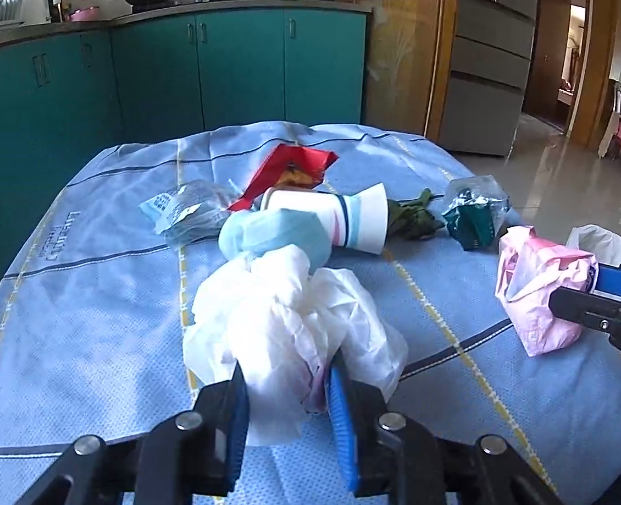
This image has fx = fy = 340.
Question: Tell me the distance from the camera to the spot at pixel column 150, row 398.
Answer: 153 millimetres.

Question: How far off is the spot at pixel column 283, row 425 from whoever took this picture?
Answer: 107 millimetres.

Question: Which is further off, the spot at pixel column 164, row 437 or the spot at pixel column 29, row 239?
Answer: The spot at pixel column 29, row 239.

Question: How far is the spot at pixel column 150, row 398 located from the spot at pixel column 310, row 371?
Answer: 100 millimetres.

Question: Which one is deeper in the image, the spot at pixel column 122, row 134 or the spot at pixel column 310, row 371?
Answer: The spot at pixel column 122, row 134.

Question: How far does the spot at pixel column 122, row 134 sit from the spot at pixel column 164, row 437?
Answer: 1769 millimetres.

